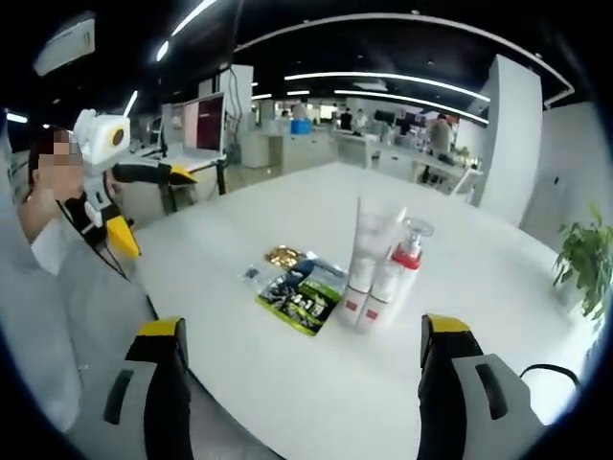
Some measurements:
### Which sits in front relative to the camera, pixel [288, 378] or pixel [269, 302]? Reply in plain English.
Between pixel [288, 378] and pixel [269, 302], the one that comes first in depth is pixel [288, 378].

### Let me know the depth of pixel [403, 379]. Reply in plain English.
Measured from the camera, pixel [403, 379] is 19.1 centimeters away.

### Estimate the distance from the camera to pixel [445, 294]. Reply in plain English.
From the look of it, pixel [445, 294] is 31.8 centimeters from the camera.

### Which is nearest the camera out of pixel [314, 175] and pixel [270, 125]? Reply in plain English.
In the depth comparison of pixel [314, 175] and pixel [270, 125], the closer one is pixel [314, 175].

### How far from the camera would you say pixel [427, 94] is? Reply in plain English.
The camera sees pixel [427, 94] at a depth of 324.4 centimeters.

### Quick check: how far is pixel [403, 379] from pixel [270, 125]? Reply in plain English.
The direct distance between pixel [403, 379] and pixel [270, 125] works out to 364.7 centimeters.

